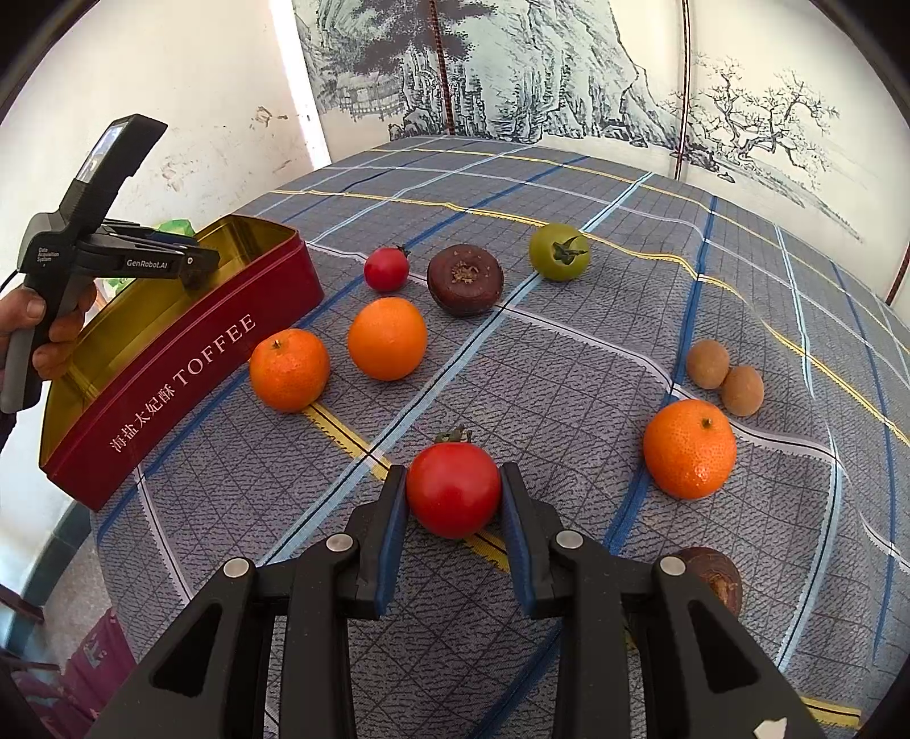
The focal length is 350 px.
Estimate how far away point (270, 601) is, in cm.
6.3
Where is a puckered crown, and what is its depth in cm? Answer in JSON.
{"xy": [465, 280], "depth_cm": 17.9}
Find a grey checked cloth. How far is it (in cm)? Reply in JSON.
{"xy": [569, 387], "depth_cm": 15.1}
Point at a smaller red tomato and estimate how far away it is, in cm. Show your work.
Position in the image: (387, 269)
Opposite edges: (363, 270), (409, 270)
Span in the image = 409 - 363 = 46 px
True span ≈ 2.8 cm
Distance = focal length · true span / span in the image = 350 · 2.8 / 46 = 21.3 cm
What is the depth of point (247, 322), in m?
0.181
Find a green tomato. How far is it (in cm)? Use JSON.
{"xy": [559, 252], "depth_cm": 18.5}
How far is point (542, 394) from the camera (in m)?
0.151
